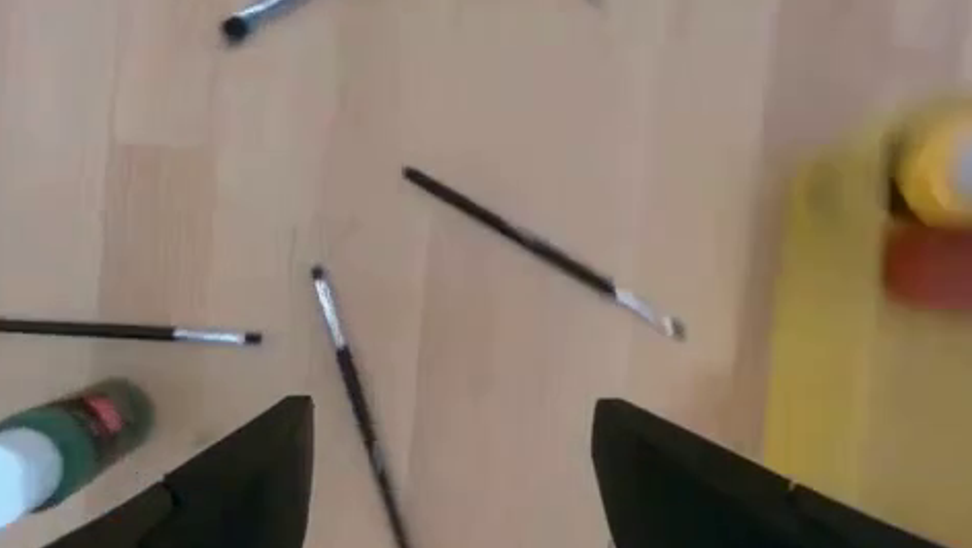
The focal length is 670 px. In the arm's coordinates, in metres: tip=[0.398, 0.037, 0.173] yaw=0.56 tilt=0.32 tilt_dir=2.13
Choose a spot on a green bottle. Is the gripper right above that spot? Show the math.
Green bottle: at (42, 452)
Spot straight below the gripper: (422, 339)
Gap right in the image: about -0.122 m
Gap up in the image: about -0.030 m
Image right, in the arm's axes = (cos(yaw), sin(yaw)) = (cos(0.56), sin(0.56)) = (0.847, 0.531)
Image up, in the arm's axes = (-sin(yaw), cos(yaw)) = (-0.531, 0.847)
Move = gap right * image right + gap up * image up = -0.122 * (0.847, 0.531) + (-0.030) * (-0.531, 0.847) = (-0.087, -0.090) m
Goal = tip + move = (0.398, 0.037) + (-0.087, -0.090) = (0.311, -0.053) m
Distance to move = sqrt((-0.087)^2 + (-0.090)^2) = 0.125 m
Lined up (within 0.02 m)? 0.125 >= 0.02, so no
